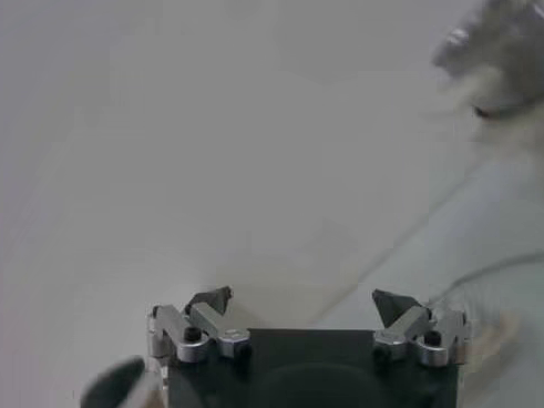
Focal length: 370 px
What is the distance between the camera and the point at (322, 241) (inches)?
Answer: 26.5 inches
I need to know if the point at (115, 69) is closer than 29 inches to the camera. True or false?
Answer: True
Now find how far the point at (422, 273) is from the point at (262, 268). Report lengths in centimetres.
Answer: 29.0 centimetres
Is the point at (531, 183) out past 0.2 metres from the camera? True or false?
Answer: True
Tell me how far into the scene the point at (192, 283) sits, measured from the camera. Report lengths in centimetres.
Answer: 69.6 centimetres
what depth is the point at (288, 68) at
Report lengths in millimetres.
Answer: 596 millimetres
